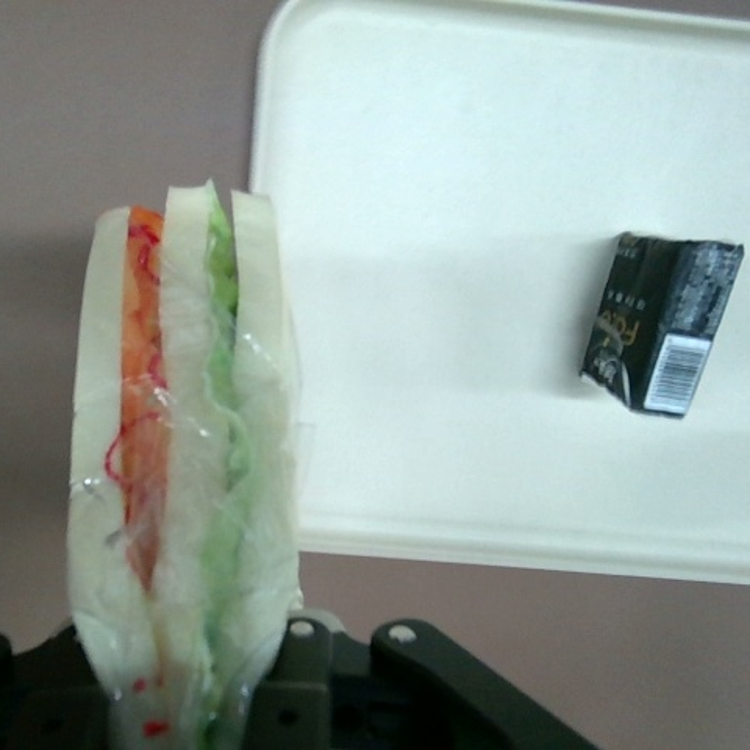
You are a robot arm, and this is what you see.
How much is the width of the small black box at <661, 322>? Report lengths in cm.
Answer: 5.2 centimeters
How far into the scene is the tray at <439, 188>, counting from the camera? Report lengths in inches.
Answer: 11.2 inches
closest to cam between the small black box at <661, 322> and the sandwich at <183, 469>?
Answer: the sandwich
